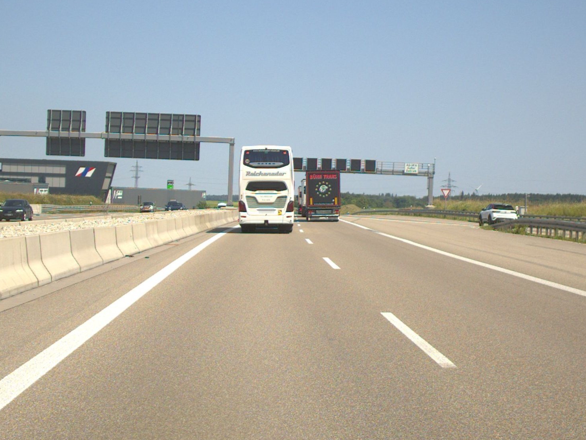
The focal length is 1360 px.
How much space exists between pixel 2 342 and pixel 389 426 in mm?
6021

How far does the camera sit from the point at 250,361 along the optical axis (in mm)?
12743

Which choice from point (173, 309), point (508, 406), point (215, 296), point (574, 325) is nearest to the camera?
point (508, 406)

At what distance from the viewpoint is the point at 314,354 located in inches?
528

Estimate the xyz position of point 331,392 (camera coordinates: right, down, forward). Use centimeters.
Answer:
(30, 134, 1068)

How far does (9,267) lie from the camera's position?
67.6ft

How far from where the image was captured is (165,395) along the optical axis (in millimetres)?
10469

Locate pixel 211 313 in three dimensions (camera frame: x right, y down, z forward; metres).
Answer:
(-1.07, 1.22, 17.89)

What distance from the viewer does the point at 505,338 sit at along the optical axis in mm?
15045

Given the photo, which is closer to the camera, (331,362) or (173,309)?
(331,362)

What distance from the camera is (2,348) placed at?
13.5m

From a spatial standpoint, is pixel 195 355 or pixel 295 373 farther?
pixel 195 355

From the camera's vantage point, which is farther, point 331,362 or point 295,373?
point 331,362

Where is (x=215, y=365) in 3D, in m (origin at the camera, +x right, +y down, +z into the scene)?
(-0.70, 1.31, 12.35)

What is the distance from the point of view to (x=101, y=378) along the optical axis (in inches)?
451

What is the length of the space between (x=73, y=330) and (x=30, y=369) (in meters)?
3.61

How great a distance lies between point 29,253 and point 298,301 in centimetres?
489

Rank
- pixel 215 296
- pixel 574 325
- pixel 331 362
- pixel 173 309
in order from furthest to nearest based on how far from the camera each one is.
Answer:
pixel 215 296
pixel 173 309
pixel 574 325
pixel 331 362

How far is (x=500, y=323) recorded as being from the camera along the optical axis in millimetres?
16856

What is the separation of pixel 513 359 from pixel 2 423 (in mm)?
5701

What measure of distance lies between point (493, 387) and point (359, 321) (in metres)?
5.85

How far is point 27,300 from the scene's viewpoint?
775 inches

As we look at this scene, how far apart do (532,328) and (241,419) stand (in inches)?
295
